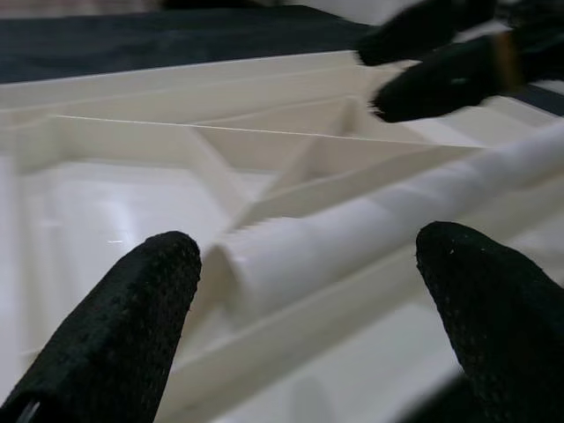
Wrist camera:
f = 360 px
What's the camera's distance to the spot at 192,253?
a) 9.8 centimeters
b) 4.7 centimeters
a)
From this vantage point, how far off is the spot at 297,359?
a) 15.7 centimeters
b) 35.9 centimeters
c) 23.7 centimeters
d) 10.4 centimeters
a)
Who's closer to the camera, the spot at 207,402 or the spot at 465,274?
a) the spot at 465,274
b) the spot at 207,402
a)
